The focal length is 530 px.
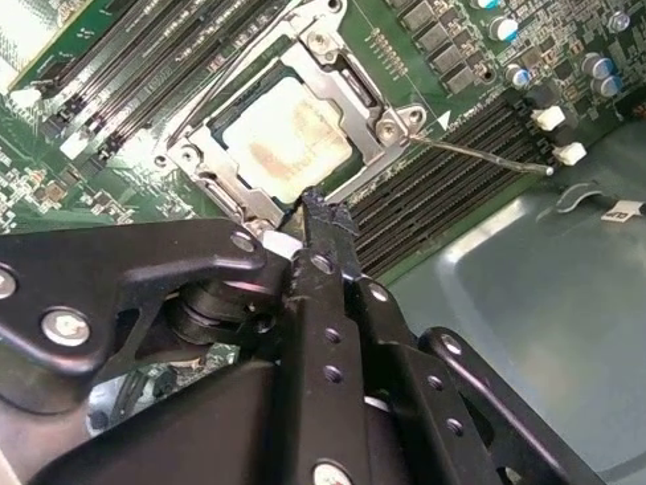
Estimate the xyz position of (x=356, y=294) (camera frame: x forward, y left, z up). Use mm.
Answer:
(124, -8, -12)

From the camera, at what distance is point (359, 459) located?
0.224ft

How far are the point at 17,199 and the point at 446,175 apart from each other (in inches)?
7.45

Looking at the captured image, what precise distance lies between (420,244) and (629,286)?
89mm

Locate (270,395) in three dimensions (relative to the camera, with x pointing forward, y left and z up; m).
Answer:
(0.080, 0.008, -0.023)

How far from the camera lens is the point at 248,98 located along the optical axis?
0.209 metres

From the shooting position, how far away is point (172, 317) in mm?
105

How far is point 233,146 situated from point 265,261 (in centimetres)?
11.2

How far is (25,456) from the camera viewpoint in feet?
0.194

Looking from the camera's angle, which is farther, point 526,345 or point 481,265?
point 481,265

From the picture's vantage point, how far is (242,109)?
209mm

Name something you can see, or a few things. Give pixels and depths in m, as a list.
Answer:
- pale silvery cpu [283, 141]: 0.215 m
- silvery cpu cover [332, 86]: 0.207 m

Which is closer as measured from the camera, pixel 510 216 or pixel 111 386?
pixel 510 216

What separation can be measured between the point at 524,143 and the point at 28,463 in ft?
0.727

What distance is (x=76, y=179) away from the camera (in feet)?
0.723

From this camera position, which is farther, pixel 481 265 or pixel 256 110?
pixel 481 265

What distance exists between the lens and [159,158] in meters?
0.220

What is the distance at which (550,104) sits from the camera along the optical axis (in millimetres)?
214
